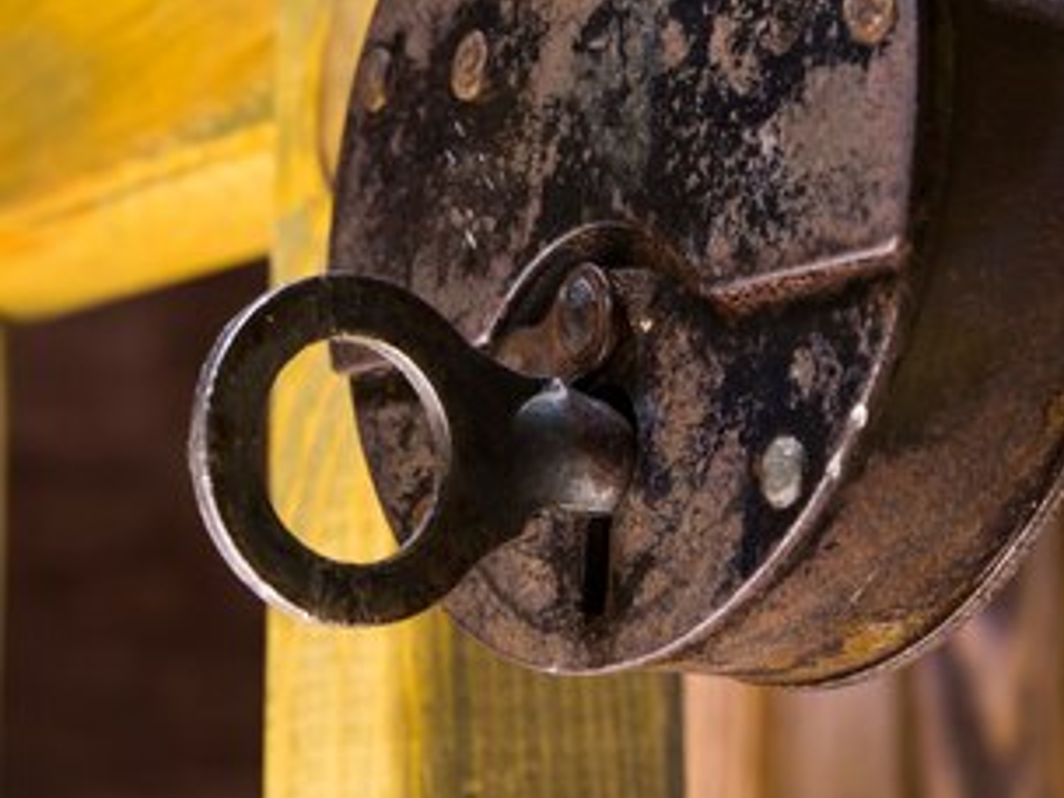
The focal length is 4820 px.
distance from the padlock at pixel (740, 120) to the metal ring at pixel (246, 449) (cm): 5.4
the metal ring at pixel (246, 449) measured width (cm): 3.1
